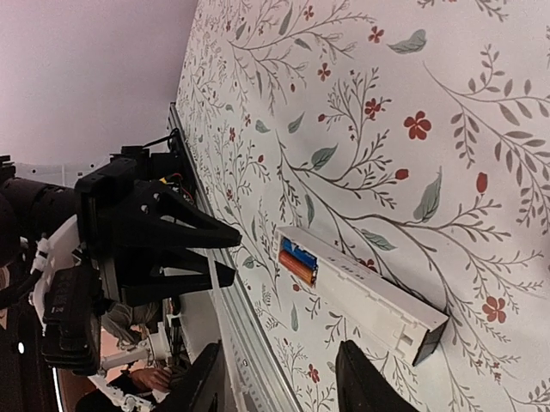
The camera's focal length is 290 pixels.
Is the surface at (446, 244) more in the foreground than the surface at (213, 194)?
yes
Length of the straight line joining the surface at (195, 50) and the surface at (458, 390)? A rough figure will do. Tell me briefly.
Roughly 609 mm.
How far back from the lens is the surface at (106, 79)? A rough figure will do. Tell me briefly.
Depth: 568 mm.
Find the real distance, not the image one, between the surface at (399, 342) and the surface at (140, 317). A rough figure will do. Tell me briefly.
Somewhere around 2831 mm.
Which one's further back, the surface at (458, 390) or the surface at (140, 317)? Answer in a sentence.
The surface at (140, 317) lies farther out.
distance camera the surface at (195, 50)
A rough figure will do. Tell me briefly.
Looks like 497 mm.
